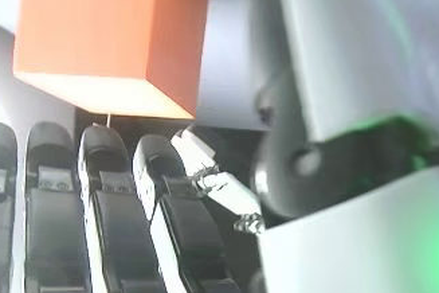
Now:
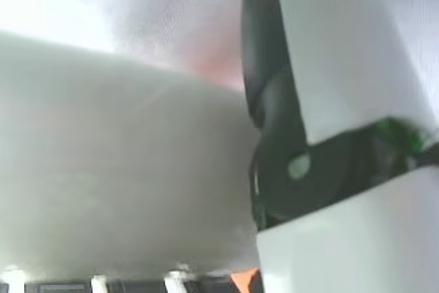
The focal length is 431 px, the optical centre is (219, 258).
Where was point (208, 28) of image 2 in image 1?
out of view
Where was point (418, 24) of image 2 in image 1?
out of view
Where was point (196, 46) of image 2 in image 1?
out of view
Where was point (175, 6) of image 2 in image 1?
out of view
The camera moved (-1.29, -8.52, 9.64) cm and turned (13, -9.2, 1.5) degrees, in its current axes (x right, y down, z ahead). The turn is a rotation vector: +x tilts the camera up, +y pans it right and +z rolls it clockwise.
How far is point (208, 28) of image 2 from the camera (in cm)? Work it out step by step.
Match in image 1: out of view, so can't triangulate
Depth ≈ 12.0 cm
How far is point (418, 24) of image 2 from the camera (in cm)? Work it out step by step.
Match in image 1: out of view, so can't triangulate
Depth ≈ 11.9 cm
